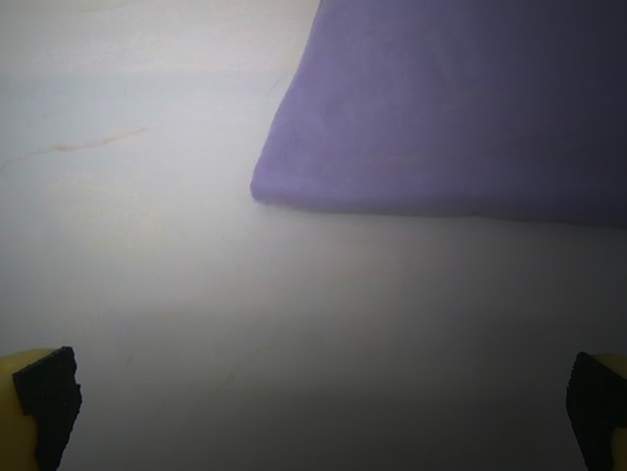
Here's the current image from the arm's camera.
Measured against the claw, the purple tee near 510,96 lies right.
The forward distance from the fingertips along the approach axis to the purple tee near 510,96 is 7.1 in.
